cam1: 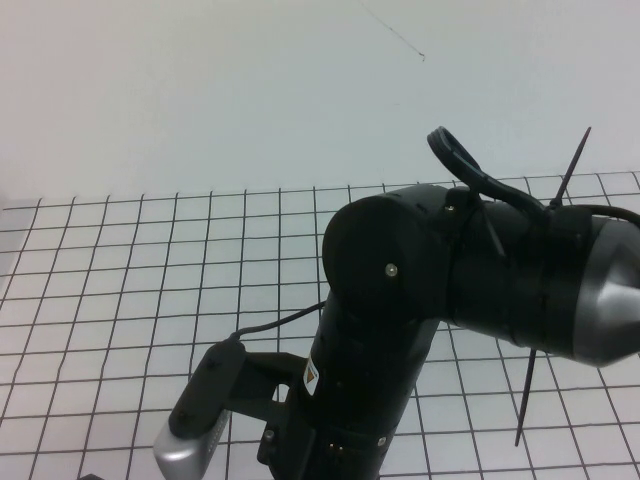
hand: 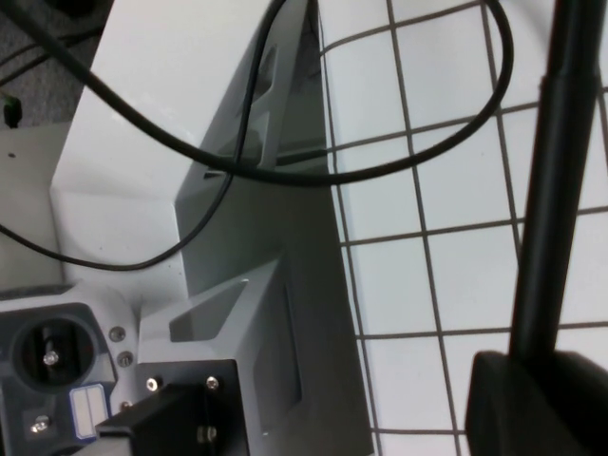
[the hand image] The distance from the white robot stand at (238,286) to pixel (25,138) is 23.8 cm.
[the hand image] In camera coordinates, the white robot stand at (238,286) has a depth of 48.9 cm.
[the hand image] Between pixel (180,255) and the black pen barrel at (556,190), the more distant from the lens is pixel (180,255).
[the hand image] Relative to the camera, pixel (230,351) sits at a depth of 33.6 cm.
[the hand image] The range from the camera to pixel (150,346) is 37.4 cm.
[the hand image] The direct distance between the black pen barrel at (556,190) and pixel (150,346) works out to 31.8 cm.
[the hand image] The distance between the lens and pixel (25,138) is 52.4 cm.
